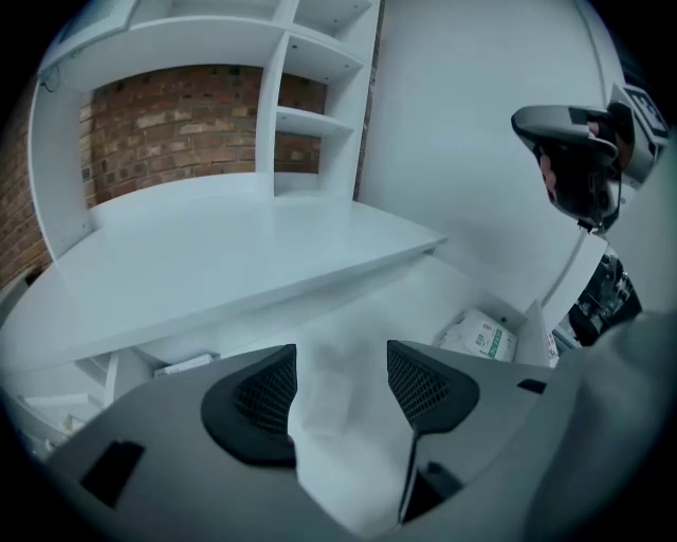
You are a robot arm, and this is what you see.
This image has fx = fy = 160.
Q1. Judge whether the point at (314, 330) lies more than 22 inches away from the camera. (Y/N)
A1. N

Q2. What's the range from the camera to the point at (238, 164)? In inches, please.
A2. It's about 19.6 inches away.

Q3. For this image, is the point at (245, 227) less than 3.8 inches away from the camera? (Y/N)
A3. N

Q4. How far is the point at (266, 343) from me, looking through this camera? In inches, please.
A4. I'd estimate 8.8 inches.

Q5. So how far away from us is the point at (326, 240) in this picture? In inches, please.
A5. That's 8.8 inches.

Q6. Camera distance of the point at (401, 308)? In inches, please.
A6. Somewhere near 12.1 inches.

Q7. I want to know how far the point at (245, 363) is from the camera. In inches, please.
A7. About 2.3 inches from the camera.

